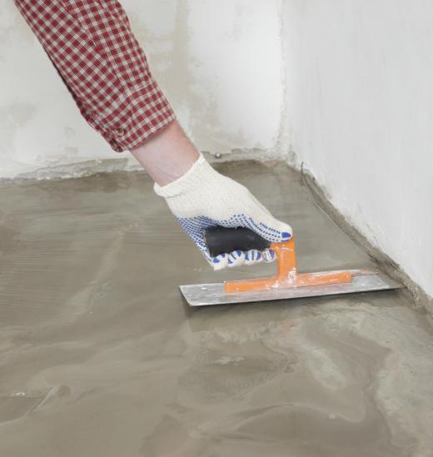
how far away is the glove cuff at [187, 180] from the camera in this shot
1.18 m
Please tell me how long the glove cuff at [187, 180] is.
0.07 m
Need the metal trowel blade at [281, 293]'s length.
0.29 m
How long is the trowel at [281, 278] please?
0.30 m
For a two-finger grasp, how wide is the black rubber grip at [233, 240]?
0.03 m
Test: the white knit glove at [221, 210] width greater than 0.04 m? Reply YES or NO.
YES
